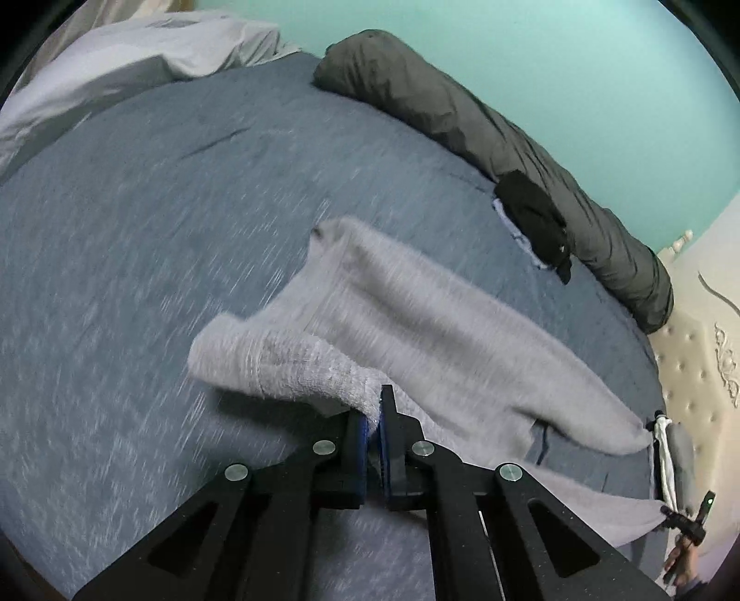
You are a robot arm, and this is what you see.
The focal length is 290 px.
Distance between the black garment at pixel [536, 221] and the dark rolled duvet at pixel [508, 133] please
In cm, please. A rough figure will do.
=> Roughly 36 cm
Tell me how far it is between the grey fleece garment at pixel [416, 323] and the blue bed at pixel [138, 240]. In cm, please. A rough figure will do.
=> Roughly 32 cm
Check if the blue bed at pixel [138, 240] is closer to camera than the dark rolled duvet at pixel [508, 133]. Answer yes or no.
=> Yes
